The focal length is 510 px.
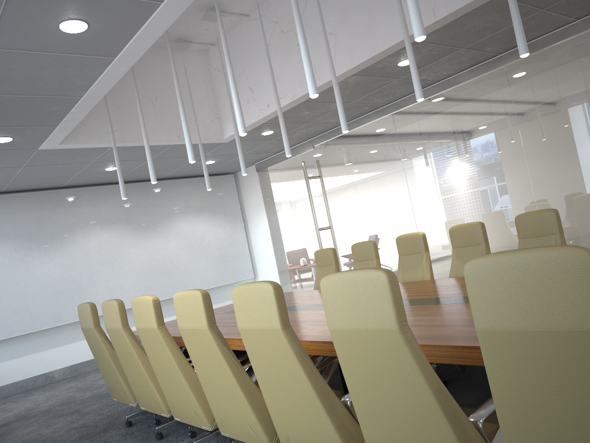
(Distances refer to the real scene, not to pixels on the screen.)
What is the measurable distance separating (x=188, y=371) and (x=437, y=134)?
551cm

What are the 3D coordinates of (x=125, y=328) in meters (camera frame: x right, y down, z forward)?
(-1.52, 0.96, 4.58)

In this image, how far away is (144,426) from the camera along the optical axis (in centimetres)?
539

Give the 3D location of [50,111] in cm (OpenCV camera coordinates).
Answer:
(-264, -119, 553)

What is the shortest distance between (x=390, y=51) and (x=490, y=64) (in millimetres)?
2032

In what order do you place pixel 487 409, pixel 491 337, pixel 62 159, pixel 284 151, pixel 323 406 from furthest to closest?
1. pixel 284 151
2. pixel 62 159
3. pixel 323 406
4. pixel 487 409
5. pixel 491 337

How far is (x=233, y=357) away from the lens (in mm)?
3373

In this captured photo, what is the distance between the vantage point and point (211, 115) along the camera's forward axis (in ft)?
27.6

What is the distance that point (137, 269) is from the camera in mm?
10284

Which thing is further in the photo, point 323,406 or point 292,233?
point 292,233

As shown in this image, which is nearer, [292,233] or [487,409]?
[487,409]

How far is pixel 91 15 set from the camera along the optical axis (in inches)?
147

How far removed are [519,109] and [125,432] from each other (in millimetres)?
6221

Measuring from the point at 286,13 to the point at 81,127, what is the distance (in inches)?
126

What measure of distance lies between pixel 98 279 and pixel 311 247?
421cm

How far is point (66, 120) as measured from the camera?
5.89 metres

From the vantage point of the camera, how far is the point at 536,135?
22.0 feet

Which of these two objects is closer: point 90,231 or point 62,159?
point 62,159

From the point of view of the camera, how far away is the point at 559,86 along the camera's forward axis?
21.1 feet

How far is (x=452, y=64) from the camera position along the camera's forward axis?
6922 mm

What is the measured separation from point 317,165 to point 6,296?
6027mm

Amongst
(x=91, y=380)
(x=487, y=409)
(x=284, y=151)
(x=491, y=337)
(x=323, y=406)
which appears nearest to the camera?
(x=491, y=337)

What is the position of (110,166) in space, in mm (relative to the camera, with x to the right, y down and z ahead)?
(-3169, -947, 8797)
